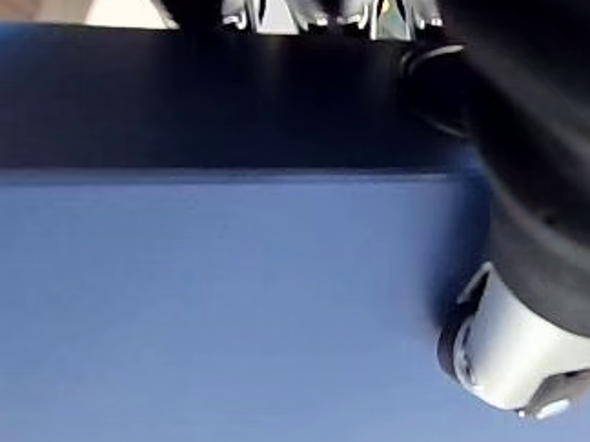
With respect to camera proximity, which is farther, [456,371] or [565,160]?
[456,371]

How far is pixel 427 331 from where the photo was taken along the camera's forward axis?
9.9 cm

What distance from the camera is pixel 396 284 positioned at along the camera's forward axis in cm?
8.9

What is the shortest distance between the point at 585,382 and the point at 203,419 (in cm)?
7.4

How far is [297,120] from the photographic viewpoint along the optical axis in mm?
84

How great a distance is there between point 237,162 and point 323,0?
0.03 meters

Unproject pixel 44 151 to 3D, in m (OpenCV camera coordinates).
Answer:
(-0.031, -0.008, 0.081)

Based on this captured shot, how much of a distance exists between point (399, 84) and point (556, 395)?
5.5cm

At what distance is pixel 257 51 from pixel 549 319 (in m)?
0.06

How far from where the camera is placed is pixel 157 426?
4.54 inches

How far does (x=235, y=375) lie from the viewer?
0.10 metres

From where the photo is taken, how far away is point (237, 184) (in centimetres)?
7.7

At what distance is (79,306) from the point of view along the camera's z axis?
0.300 ft

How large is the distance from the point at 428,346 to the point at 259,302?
3.4cm

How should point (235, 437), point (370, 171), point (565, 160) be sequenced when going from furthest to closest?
1. point (235, 437)
2. point (370, 171)
3. point (565, 160)

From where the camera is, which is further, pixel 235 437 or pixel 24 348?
pixel 235 437

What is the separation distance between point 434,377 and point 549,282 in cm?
5.4

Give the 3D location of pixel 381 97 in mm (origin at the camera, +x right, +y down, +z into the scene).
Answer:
(14, -19, 88)

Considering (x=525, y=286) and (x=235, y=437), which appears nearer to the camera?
(x=525, y=286)

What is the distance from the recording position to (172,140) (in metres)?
0.08

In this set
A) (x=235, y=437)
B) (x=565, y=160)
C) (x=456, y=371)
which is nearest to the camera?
(x=565, y=160)

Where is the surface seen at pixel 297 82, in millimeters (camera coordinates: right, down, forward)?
(1, -22, 91)

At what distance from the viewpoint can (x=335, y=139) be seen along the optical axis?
8.1 centimetres
